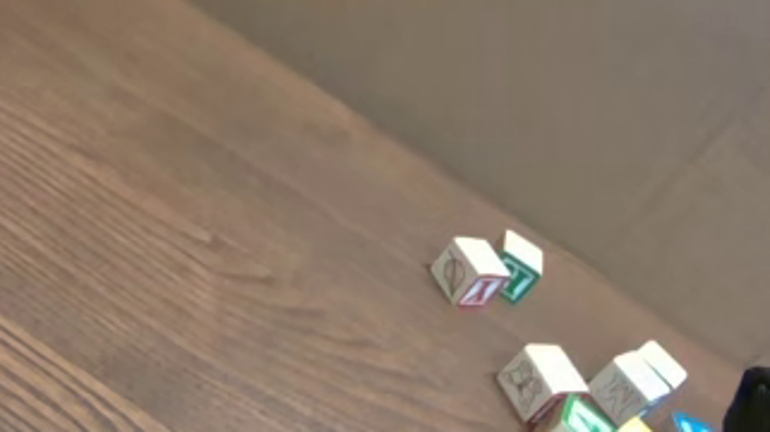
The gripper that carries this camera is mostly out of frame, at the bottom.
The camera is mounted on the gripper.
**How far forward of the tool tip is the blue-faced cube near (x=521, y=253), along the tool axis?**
35 centimeters

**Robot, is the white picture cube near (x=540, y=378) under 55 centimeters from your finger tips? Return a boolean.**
true

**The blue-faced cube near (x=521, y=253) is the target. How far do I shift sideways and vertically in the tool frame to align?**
right by 14 centimeters, down by 22 centimeters

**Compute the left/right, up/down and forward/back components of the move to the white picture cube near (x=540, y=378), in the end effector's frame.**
right by 12 centimeters, down by 22 centimeters, forward by 24 centimeters

